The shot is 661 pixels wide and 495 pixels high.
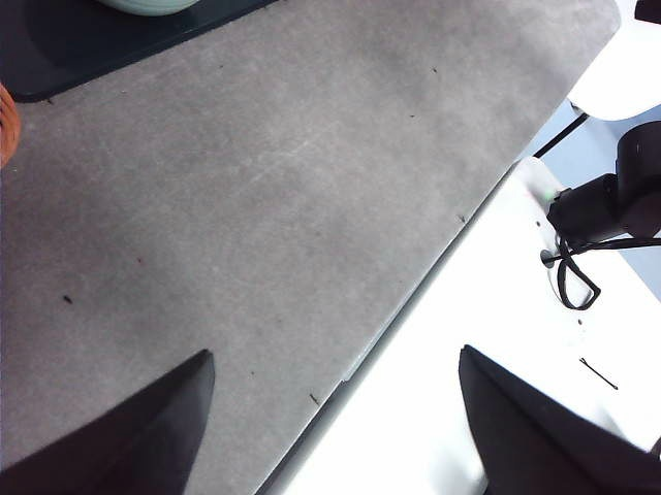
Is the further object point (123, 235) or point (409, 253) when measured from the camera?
point (409, 253)

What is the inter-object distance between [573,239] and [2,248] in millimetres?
469

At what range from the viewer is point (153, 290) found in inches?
10.96

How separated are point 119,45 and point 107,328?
7.27 inches

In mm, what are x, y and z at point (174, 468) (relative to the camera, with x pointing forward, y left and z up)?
(99, 34, -46)

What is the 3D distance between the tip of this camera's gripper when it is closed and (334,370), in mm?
205

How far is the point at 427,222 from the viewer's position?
0.41 m

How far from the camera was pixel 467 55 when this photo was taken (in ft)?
1.68

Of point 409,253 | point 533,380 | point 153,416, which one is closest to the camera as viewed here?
point 153,416

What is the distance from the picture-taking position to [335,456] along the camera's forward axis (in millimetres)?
304

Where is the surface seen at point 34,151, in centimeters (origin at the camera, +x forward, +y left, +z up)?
(26.8, 17.3, 5.5)

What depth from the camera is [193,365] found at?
11.0 cm

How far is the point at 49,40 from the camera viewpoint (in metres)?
0.29

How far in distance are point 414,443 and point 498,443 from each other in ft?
0.85

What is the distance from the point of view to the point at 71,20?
11.75 inches

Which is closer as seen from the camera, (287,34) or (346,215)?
(346,215)

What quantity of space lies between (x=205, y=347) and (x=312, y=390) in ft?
0.25

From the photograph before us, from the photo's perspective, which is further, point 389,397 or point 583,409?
point 583,409

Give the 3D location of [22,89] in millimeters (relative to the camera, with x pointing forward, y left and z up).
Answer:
(270, 182, 92)

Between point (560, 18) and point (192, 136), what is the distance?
57.2 centimetres

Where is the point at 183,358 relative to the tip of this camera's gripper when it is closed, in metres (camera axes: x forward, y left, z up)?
(0.153, 0.092, -0.035)

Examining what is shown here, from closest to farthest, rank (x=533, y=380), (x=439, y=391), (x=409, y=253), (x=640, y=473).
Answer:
1. (x=640, y=473)
2. (x=439, y=391)
3. (x=409, y=253)
4. (x=533, y=380)

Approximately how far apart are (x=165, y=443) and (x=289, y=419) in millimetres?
213

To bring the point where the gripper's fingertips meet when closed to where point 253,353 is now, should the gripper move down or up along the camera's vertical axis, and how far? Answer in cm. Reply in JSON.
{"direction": "down", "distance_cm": 3.7}

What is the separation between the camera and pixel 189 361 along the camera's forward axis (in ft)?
0.37

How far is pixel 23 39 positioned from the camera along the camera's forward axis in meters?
0.28

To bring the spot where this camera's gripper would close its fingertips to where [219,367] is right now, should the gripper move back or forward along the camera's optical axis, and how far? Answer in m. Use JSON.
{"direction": "forward", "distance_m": 0.161}
